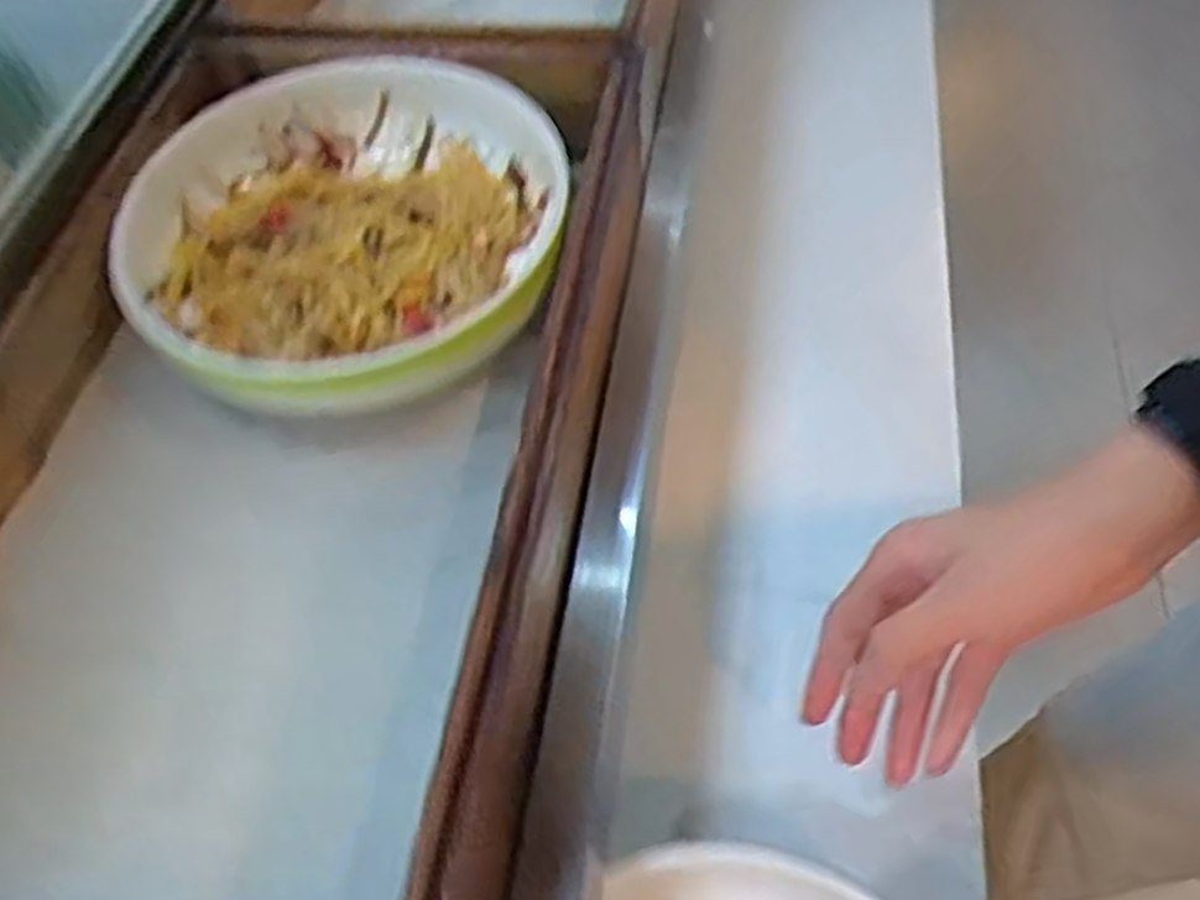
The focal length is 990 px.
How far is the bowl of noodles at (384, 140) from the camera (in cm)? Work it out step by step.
Edge pixels: (110, 236), (562, 236)
Physical span ≈ 25.8 cm
Span in the image = 562 − 110 = 452 px
Distance from the camera = focal length × physical span ÷ span in the image = 990 × 25.8 ÷ 452 = 56.5 cm
